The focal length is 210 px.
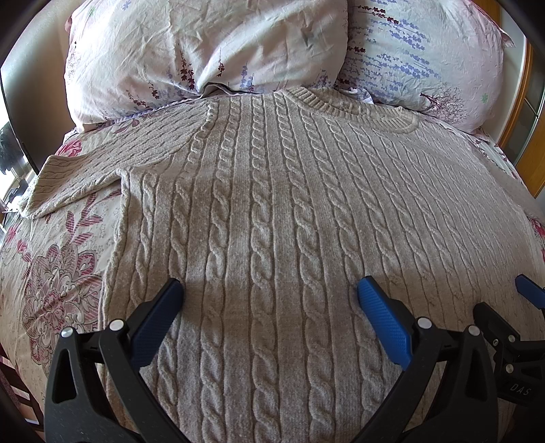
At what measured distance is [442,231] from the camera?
0.152 meters

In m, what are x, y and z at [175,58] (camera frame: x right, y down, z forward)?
(-0.164, -0.283, 0.241)

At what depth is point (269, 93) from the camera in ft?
1.070

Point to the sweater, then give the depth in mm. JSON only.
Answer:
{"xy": [273, 211], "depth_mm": 164}

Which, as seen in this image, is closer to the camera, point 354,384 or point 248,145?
point 354,384

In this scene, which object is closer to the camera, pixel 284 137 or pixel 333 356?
pixel 333 356

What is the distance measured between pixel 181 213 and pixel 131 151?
7.55 inches

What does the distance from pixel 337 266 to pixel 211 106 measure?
312 mm

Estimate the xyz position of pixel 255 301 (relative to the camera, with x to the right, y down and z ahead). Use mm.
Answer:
(-10, 48, 123)

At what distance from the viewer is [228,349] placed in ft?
0.345

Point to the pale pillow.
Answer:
[191,51]

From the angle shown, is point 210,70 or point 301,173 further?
point 210,70

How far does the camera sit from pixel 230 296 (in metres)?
0.125

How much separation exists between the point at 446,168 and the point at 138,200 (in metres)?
0.378

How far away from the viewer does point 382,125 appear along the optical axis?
0.265 m

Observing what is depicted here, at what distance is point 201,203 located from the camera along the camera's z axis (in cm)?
16.6

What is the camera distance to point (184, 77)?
0.919 ft

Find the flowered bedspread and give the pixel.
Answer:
(51, 279)

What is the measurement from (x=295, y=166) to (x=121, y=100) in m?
0.379

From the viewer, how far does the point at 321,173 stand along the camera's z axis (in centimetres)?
19.4
